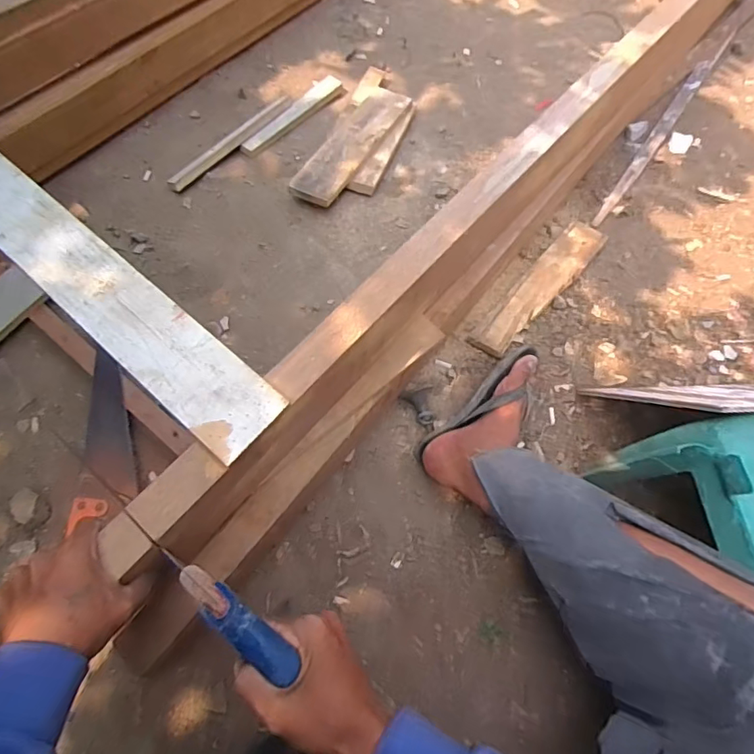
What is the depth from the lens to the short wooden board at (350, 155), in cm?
110.2
